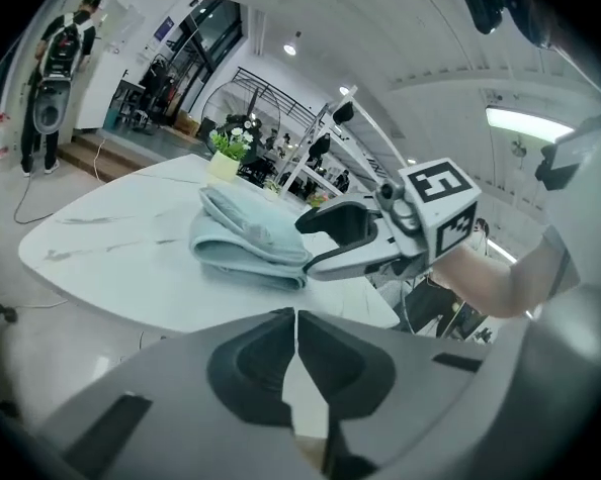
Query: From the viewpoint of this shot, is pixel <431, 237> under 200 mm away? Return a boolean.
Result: True
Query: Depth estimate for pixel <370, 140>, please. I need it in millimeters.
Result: Roughly 1674 mm.
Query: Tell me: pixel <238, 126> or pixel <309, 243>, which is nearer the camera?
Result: Pixel <309, 243>.
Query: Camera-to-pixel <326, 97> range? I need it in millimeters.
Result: Roughly 5015 mm.
